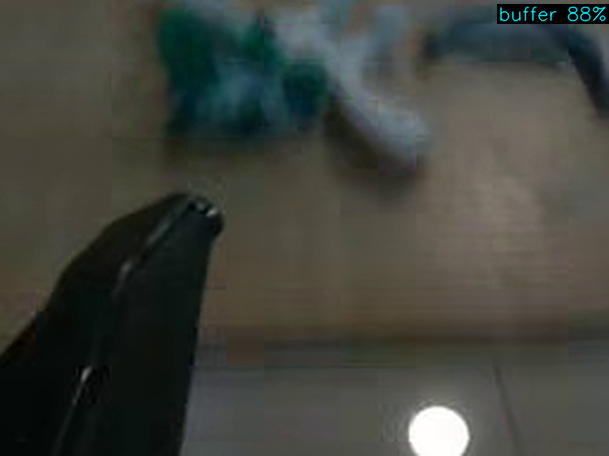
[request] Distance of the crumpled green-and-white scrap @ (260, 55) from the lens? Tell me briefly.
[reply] Roughly 10.0 in from the viewpoint.
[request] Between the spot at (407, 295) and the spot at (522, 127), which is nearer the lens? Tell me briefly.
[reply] The spot at (407, 295), by the look of it.
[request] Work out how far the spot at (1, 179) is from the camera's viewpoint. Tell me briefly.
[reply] Looks like 9.5 in.
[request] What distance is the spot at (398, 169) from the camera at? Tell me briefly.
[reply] 9.9 in, roughly.
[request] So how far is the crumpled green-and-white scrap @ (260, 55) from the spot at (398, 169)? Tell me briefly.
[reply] That's roughly 1.8 in.
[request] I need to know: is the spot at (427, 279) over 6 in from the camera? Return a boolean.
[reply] True
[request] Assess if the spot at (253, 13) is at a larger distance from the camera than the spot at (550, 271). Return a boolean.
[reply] True
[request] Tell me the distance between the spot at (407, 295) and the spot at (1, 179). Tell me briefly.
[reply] It comes to 4.0 in.
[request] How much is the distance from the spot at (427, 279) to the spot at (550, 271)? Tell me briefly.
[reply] Around 1.2 in, point to point.
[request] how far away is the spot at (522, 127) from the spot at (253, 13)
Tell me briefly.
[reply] Estimated: 3.5 in.
